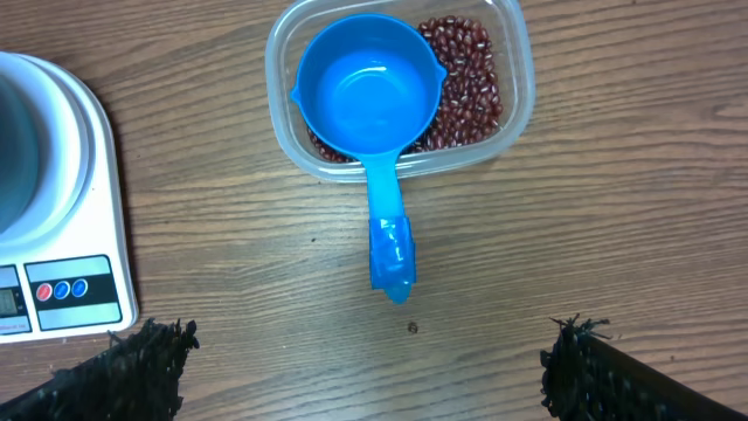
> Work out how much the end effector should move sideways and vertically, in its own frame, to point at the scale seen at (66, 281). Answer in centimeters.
left by 24; down by 10
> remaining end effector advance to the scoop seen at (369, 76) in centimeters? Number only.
21
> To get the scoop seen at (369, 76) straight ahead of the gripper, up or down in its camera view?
up
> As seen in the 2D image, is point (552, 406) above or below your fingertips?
below
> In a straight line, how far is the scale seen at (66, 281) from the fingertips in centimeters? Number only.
31
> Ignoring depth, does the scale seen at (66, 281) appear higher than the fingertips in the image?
yes
